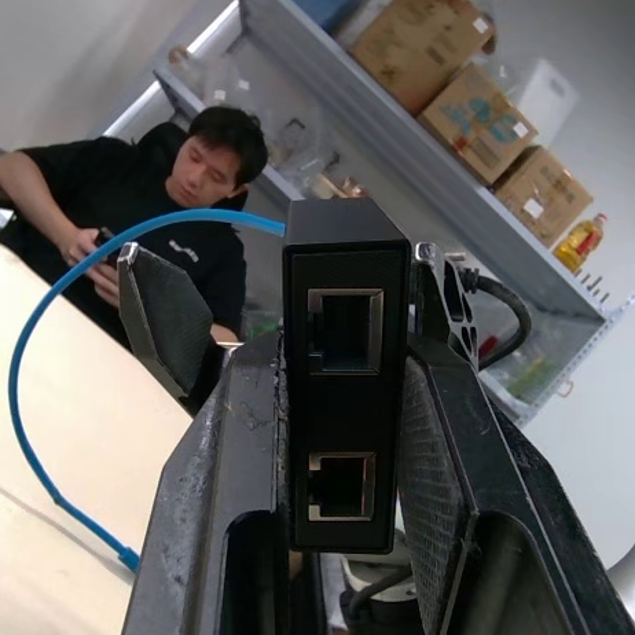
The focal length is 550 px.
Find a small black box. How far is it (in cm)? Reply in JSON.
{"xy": [347, 256], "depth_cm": 8.5}
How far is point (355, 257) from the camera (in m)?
0.085
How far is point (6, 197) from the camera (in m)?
1.021
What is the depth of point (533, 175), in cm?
147.6
